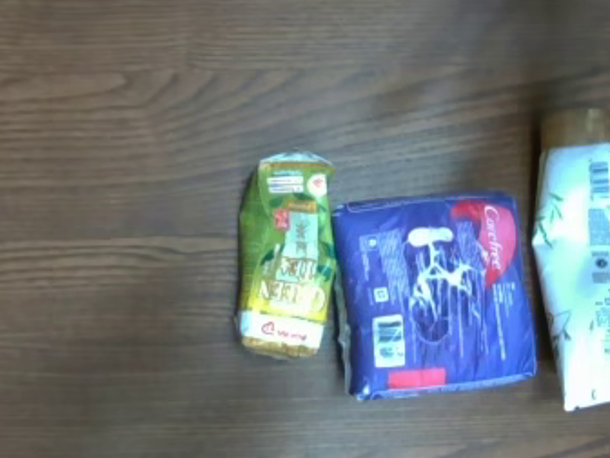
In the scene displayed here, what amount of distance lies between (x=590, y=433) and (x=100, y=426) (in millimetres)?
364

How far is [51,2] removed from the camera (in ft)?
1.452

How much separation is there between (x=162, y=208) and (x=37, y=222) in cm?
9.2

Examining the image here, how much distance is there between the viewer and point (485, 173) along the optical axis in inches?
17.83

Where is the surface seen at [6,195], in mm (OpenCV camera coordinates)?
(-218, -24, 425)

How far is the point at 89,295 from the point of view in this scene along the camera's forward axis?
422 mm

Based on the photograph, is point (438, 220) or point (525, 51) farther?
point (525, 51)

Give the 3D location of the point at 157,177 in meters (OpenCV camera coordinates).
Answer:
(-0.109, -0.038, 0.434)

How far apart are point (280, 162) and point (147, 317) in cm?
14.8

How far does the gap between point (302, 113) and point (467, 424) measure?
262 mm

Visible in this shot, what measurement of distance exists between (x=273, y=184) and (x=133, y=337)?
0.151 m

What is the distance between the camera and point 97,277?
0.423 metres

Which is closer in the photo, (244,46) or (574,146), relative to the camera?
(574,146)

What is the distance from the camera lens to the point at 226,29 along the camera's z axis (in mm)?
450

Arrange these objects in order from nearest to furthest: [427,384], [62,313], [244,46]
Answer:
1. [427,384]
2. [62,313]
3. [244,46]

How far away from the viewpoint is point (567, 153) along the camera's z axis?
420mm

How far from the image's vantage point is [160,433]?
415 millimetres

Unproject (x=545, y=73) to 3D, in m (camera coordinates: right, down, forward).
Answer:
(0.185, -0.119, 0.465)

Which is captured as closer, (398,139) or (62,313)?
(62,313)

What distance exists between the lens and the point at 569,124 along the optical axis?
427 mm

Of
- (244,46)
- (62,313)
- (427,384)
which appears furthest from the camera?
(244,46)

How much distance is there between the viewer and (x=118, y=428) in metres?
0.413

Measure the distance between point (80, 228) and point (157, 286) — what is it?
70 mm
